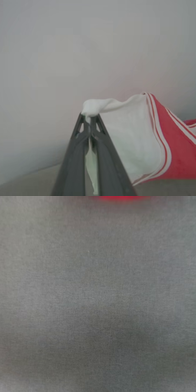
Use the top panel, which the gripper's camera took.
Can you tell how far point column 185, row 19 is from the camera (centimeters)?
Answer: 26.2 centimeters or so.
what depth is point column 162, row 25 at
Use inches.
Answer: Looks like 10.3 inches.
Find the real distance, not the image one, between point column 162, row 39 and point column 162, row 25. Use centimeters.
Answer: Close to 2.6 centimeters.
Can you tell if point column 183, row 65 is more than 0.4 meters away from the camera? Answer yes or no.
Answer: no
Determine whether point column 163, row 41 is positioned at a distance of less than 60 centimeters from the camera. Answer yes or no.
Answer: yes
